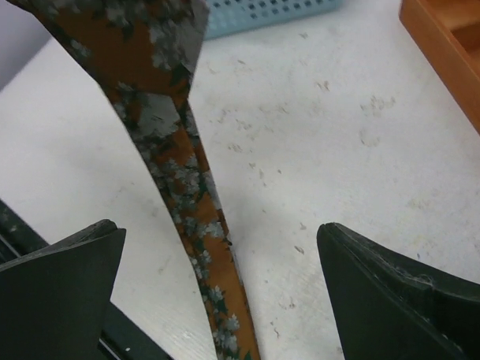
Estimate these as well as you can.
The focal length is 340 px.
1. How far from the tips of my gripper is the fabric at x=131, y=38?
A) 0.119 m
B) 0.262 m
A)
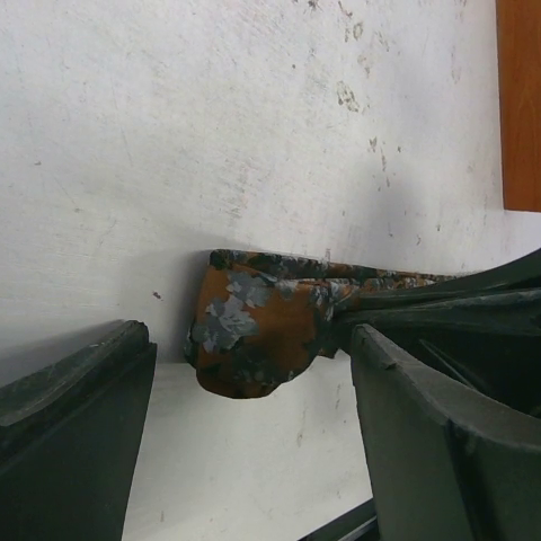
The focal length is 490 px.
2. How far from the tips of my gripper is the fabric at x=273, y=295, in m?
0.014 m
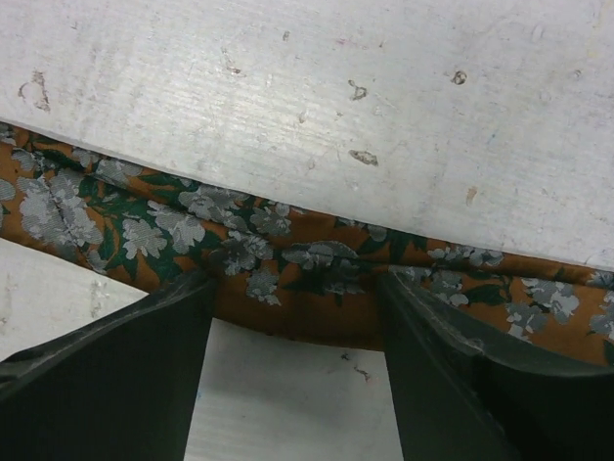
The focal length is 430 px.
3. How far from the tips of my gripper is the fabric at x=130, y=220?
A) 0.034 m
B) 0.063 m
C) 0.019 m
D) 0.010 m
B)
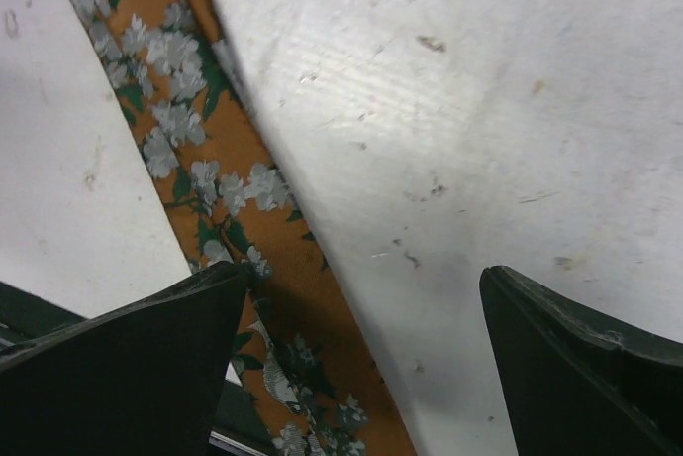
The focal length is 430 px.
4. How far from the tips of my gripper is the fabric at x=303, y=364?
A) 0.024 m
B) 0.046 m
B)
